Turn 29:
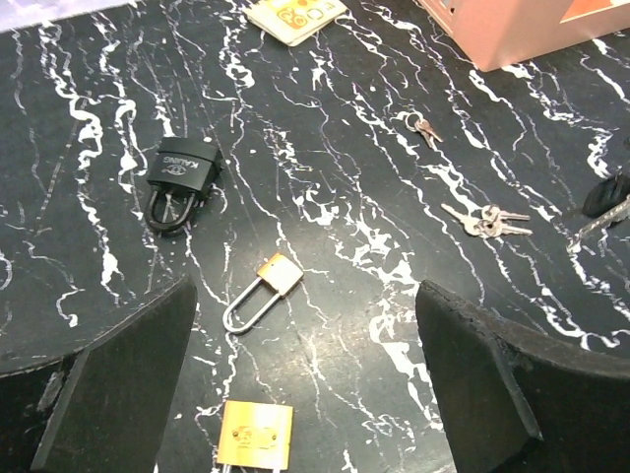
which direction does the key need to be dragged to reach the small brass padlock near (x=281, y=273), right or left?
Left.
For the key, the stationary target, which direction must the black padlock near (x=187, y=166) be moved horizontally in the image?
Right.
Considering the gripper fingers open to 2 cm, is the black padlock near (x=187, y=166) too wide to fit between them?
Yep.
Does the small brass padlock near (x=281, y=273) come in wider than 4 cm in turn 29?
Nope.
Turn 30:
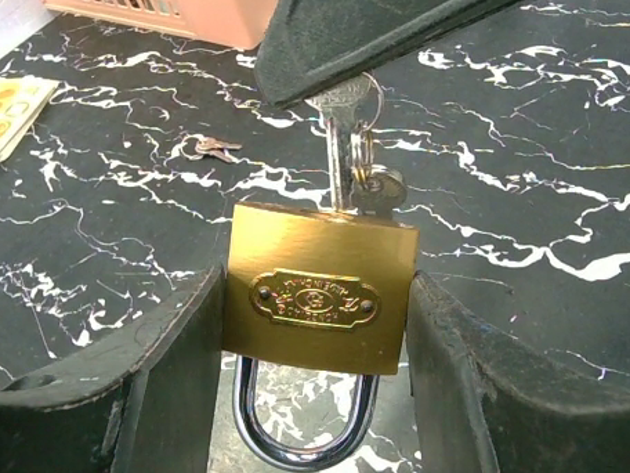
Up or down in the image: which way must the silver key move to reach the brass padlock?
Down.
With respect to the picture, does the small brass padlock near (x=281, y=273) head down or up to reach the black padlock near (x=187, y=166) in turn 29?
Up.
